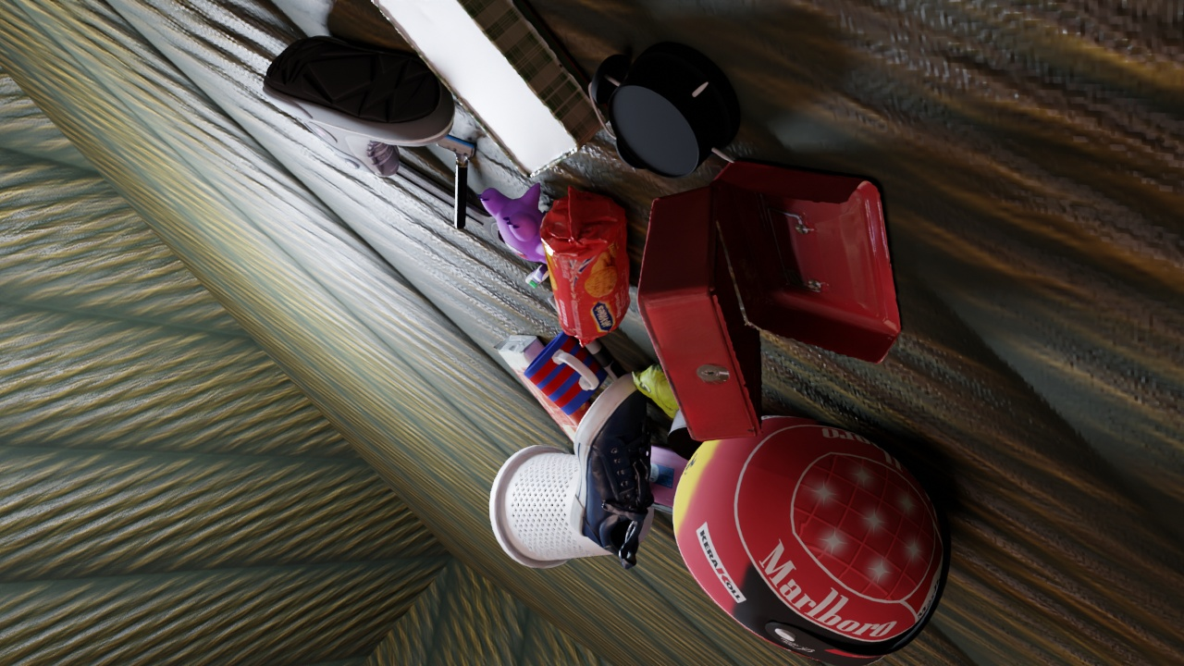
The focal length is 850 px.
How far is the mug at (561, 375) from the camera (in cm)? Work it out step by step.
Edge pixels: (536, 356), (589, 404)
True size across the line of sight ≈ 8.7 cm
Size in pixels = √((589 − 536)² + (404 − 356)²) = 72 px
Depth = focal length × true size ÷ size in pixels = 850 × 8.7 ÷ 72 = 102.7 cm
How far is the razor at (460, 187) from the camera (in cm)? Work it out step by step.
Edge pixels: (446, 135), (464, 228)
True size across the line of sight ≈ 10.1 cm
Size in pixels = √((464 − 446)² + (228 − 135)²) = 95 px
Depth = focal length × true size ÷ size in pixels = 850 × 10.1 ÷ 95 = 90.4 cm
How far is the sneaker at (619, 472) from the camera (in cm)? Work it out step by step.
Edge pixels: (620, 377), (629, 568)
True size across the line of sight ≈ 23.5 cm
Size in pixels = √((629 − 620)² + (568 − 377)²) = 191 px
Depth = focal length × true size ÷ size in pixels = 850 × 23.5 ÷ 191 = 104.6 cm
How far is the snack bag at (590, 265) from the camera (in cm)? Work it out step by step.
Edge pixels: (574, 188), (585, 344)
True size across the line of sight ≈ 14.9 cm
Size in pixels = √((585 − 574)² + (344 − 188)²) = 156 px
Depth = focal length × true size ÷ size in pixels = 850 × 14.9 ÷ 156 = 81.2 cm
